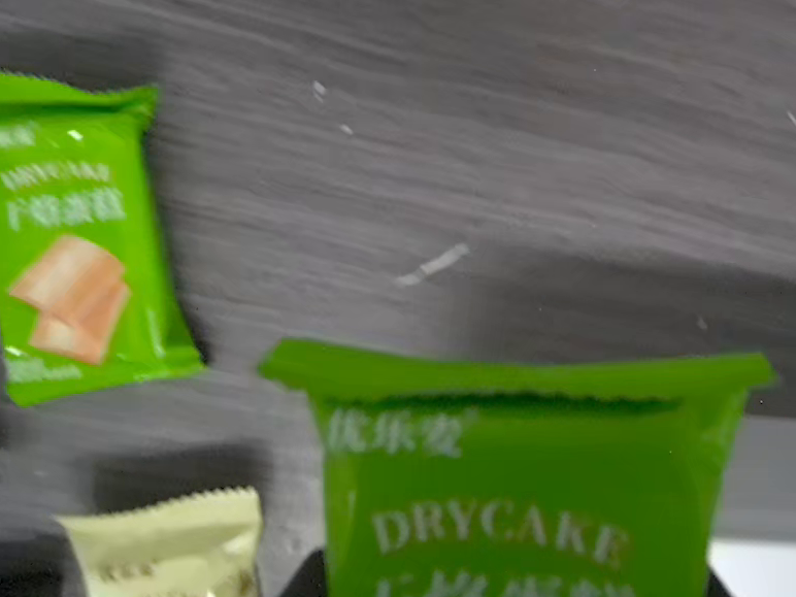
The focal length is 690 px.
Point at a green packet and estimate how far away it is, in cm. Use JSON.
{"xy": [90, 317], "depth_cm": 18.2}
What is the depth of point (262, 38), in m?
0.187
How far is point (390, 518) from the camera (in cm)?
7.1
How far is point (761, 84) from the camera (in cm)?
19.8
